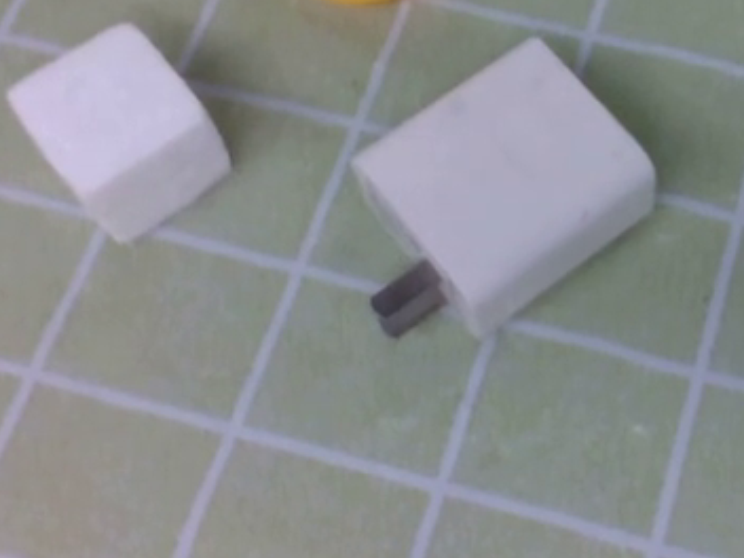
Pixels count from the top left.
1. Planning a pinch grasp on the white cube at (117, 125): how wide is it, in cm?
3.5
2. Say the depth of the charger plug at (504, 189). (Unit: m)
0.285
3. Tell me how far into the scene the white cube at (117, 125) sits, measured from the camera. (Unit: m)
0.294
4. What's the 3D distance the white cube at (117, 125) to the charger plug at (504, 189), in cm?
9.0
